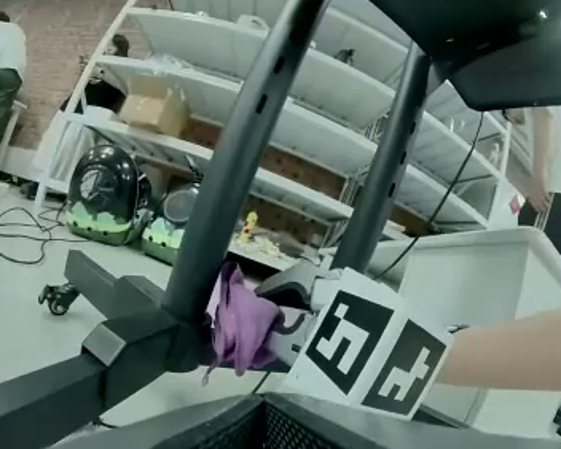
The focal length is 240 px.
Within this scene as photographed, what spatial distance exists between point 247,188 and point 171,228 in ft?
2.798

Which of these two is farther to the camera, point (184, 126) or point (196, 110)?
point (196, 110)

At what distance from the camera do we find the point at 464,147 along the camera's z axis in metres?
1.543

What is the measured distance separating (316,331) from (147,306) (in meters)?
0.195

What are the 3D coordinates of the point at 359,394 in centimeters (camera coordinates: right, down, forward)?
(4.2, 8.3, 10.0)

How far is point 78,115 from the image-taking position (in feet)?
3.909

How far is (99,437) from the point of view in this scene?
0.045 m

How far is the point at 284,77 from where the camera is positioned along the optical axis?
0.245 m

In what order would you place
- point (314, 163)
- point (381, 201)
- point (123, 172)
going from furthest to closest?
point (314, 163) > point (123, 172) > point (381, 201)

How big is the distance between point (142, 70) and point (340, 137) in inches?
49.89

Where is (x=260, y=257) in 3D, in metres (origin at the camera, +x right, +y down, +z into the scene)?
(-0.108, 0.177, 1.313)

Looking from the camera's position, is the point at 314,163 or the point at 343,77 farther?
the point at 314,163

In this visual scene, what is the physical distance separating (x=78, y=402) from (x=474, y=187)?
262.3cm

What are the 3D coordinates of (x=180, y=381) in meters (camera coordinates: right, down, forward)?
(-0.149, 0.232, 0.292)

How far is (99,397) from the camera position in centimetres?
11.6

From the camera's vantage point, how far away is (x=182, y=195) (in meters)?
1.054

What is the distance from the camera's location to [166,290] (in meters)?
0.225

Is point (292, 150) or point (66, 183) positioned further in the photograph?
point (292, 150)

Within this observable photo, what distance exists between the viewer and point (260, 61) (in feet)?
0.803

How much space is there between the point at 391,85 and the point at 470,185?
3.611 feet

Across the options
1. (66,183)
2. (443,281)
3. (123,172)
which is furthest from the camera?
(66,183)

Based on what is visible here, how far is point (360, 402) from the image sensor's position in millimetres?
99

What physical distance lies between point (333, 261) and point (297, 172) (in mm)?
1765
